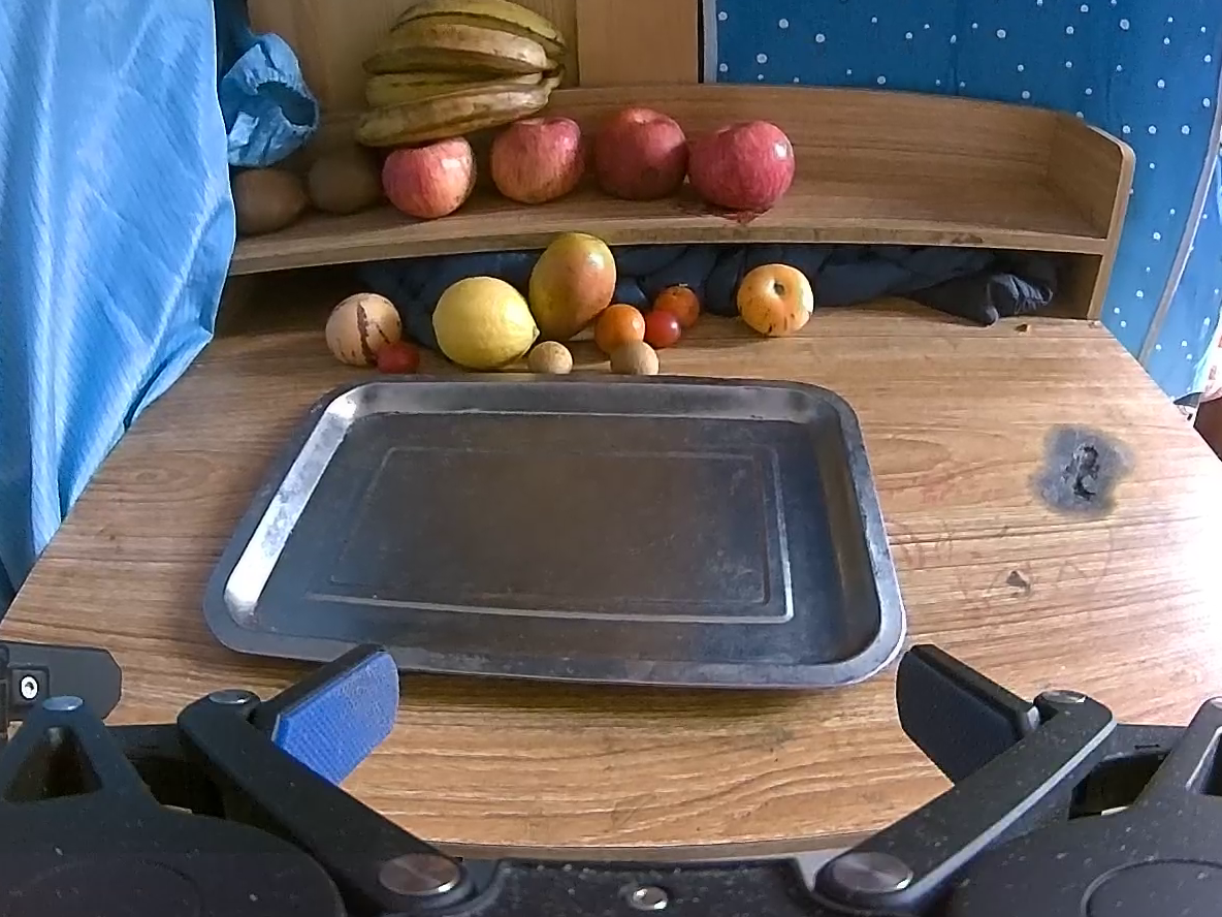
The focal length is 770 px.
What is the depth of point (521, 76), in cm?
48.5
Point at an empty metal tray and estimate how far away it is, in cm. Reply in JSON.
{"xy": [865, 498], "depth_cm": 34.8}
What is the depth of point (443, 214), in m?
0.490
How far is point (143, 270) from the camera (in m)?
0.407
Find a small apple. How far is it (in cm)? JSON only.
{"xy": [773, 298], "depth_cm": 46.6}
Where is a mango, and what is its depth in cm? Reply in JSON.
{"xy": [573, 283], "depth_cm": 44.9}
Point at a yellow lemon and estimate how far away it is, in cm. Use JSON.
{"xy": [484, 323], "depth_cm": 43.8}
